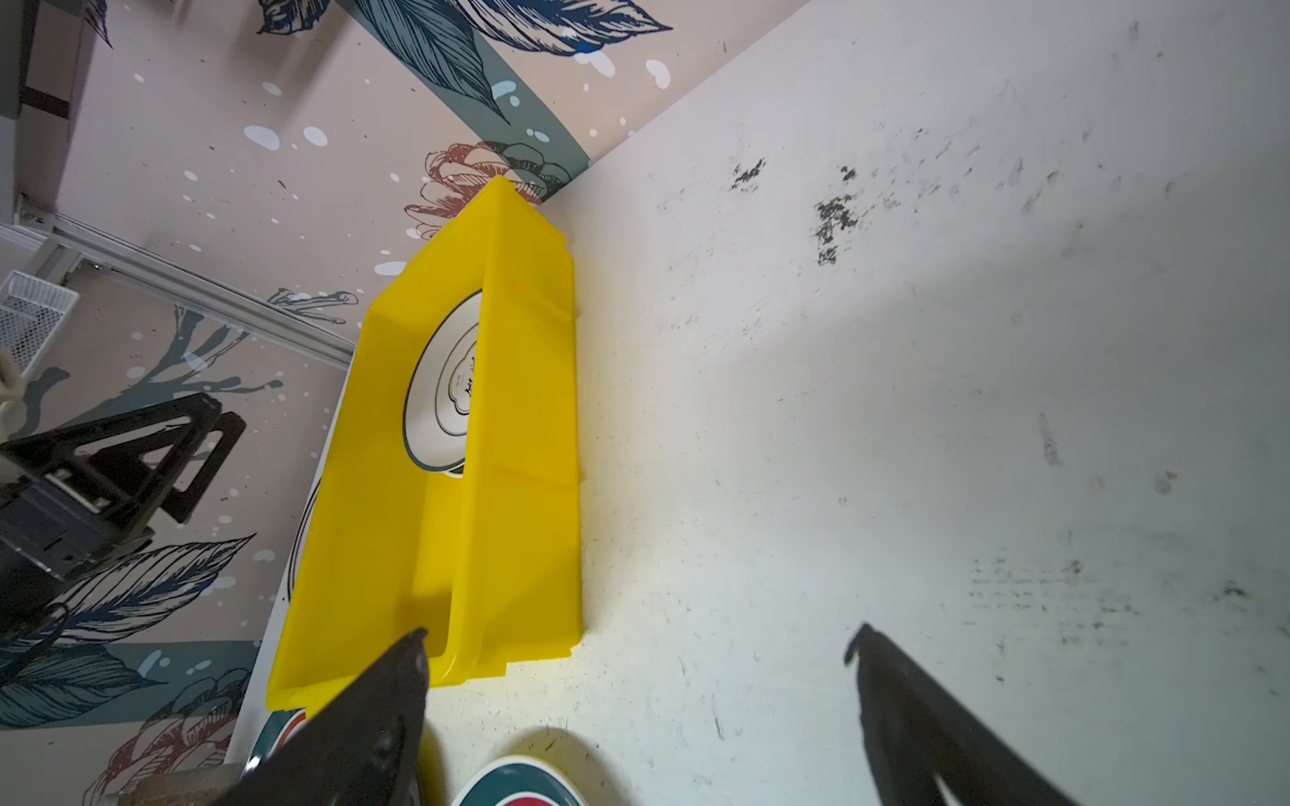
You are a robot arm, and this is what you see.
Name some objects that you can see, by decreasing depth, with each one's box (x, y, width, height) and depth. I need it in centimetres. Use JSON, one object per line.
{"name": "white plate", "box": [403, 292, 79, 183], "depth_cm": 45.7}
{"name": "yellow plastic bin", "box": [267, 178, 315, 536], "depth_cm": 24.1}

